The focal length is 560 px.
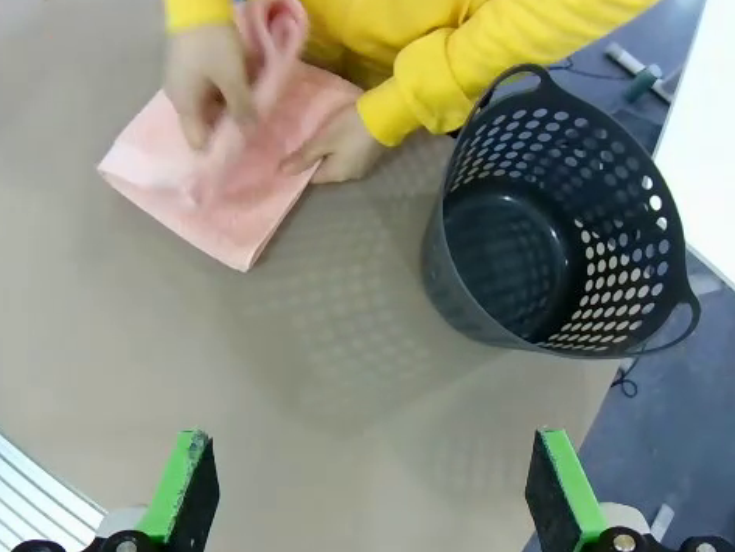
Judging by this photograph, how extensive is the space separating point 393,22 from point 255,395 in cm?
43.4

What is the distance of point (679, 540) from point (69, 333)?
6.183 ft

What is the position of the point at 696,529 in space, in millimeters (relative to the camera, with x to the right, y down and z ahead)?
(1138, 853, 1556)

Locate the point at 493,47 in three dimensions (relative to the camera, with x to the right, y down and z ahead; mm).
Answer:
(118, -215, 490)

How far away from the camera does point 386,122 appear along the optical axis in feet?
1.843

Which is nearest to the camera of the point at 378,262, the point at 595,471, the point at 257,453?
the point at 257,453

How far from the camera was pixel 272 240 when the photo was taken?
63.6 cm

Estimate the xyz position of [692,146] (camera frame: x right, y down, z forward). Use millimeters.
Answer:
(498, -201, 749)

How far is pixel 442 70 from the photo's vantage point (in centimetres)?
52.2

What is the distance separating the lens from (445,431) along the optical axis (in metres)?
0.622

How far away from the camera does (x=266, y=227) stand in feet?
1.965

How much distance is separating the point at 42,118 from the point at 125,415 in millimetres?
394

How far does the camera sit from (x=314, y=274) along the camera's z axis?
0.636 meters

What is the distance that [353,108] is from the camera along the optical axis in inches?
22.86

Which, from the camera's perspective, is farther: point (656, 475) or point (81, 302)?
point (656, 475)

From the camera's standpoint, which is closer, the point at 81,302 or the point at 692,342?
the point at 81,302

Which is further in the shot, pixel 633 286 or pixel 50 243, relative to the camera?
pixel 50 243

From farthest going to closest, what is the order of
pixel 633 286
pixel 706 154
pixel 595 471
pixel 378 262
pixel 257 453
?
pixel 595 471
pixel 706 154
pixel 378 262
pixel 257 453
pixel 633 286

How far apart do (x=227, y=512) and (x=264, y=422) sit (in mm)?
112

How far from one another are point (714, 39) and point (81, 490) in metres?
1.170

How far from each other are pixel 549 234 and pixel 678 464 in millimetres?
1383

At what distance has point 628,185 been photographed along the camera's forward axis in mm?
547

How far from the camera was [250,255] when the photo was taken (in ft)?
1.958
